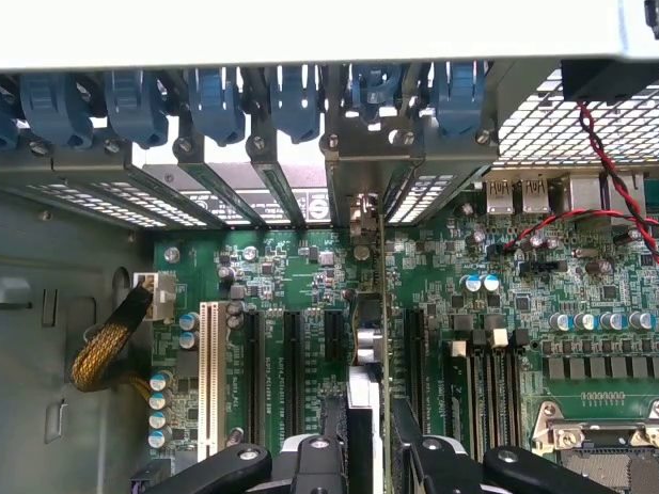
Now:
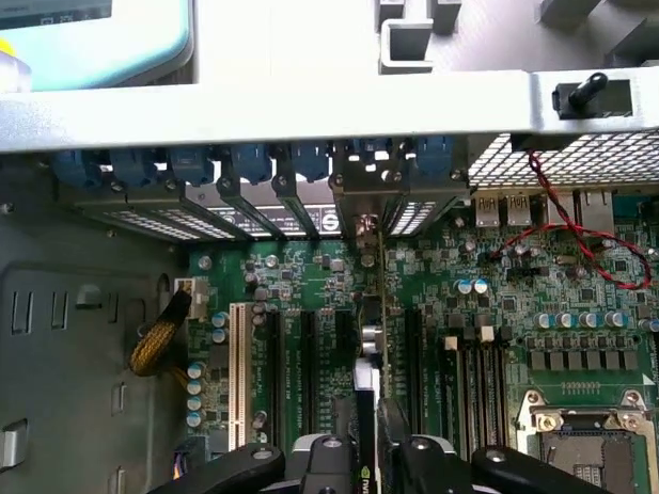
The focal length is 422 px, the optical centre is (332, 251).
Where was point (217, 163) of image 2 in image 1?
[173, 119]
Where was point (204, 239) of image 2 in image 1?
[170, 227]
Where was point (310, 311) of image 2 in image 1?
[294, 311]
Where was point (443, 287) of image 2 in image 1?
[448, 284]
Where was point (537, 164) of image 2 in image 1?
[590, 122]
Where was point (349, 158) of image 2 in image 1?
[346, 114]
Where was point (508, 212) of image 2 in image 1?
[524, 198]
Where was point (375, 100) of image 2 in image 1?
[391, 8]
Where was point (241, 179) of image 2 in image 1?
[205, 139]
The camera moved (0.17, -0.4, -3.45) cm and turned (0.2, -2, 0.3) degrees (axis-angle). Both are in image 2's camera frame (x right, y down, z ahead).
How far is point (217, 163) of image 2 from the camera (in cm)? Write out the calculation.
Same point in image 1: (173, 119)
Lens distortion: small
Without the rotation = (173, 119) rotated by (-0.2, 2, -0.3) degrees = (189, 123)
Disparity in y = 123 - 163 = -40 px
Pixels from centre = 123 - 251 = -128 px
Depth = (focal length * move down - pixels from centre * move ahead) / disparity = (422 * (-0.4) - (-128) * (-3.45)) / (-40) = (-168.8 - 441.6) / (-40) = -610.4 / (-40) = 15.3 cm
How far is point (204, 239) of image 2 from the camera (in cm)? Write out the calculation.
Same point in image 1: (170, 227)
Lens distortion: small
Without the rotation = (170, 227) rotated by (-0.2, 2, -0.3) degrees = (187, 230)
Disparity in x = 187 - 204 = -17 px
Pixels from centre = 187 - 332 = -145 px
Depth = (focal length * move right - pixels from centre * move ahead) / disparity = (422 * 0.17 - (-145) * (-3.45)) / (-17) = (71.74 - 500.25) / (-17) = -428.51 / (-17) = 25.2 cm
